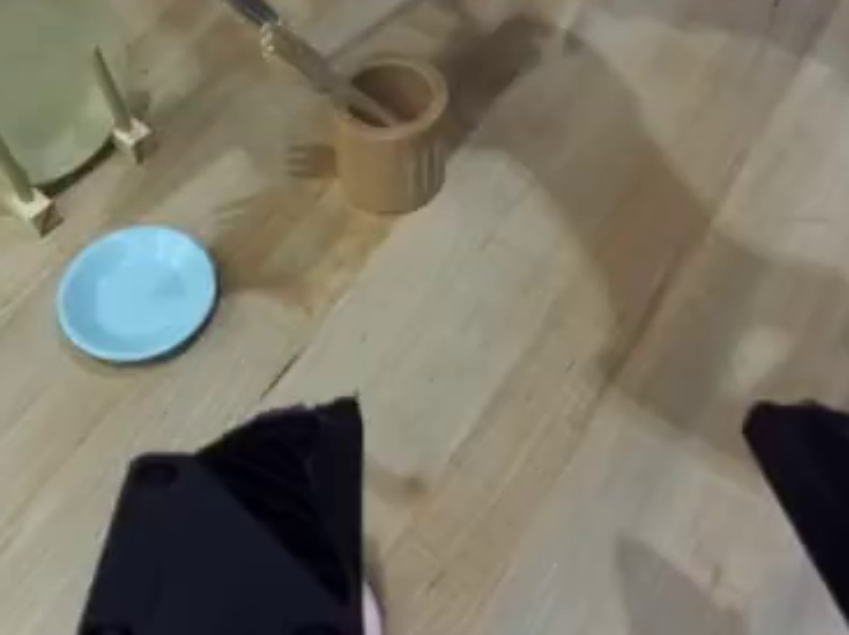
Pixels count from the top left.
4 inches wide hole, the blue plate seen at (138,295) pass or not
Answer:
Yep.
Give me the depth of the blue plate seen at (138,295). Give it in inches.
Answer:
I'd say 16.9 inches.
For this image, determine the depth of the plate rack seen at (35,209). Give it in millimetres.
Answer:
Somewhere near 442 millimetres.
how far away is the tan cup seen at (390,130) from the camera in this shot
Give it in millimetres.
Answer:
412 millimetres from the camera.
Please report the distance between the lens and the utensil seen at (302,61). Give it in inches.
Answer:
Estimated at 15.9 inches.
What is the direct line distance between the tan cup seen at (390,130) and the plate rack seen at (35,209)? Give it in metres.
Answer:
Around 0.190 metres.
